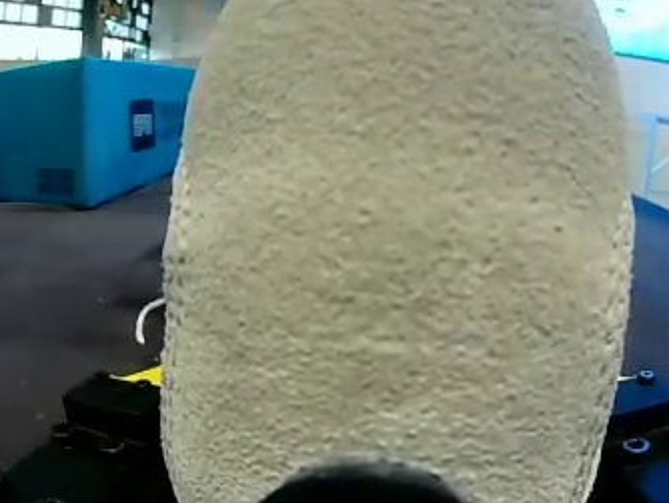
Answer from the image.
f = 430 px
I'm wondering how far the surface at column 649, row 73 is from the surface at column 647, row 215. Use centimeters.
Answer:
315.0 centimeters
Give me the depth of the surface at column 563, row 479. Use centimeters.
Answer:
4.8 centimeters
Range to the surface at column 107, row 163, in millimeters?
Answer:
368 millimeters
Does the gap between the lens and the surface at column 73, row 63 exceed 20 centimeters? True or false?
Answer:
true
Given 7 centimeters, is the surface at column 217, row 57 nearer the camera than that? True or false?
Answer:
true
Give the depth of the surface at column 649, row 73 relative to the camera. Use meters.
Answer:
2.383 meters
